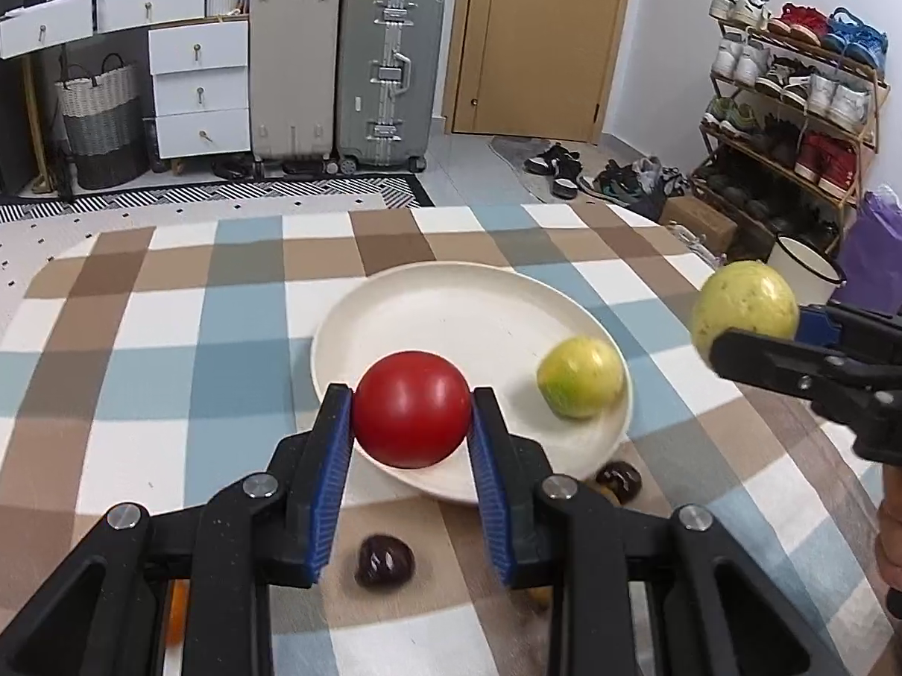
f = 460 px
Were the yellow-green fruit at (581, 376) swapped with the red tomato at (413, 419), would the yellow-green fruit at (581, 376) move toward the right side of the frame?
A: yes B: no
B
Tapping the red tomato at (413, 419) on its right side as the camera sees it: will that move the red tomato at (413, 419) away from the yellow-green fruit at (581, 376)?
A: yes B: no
A
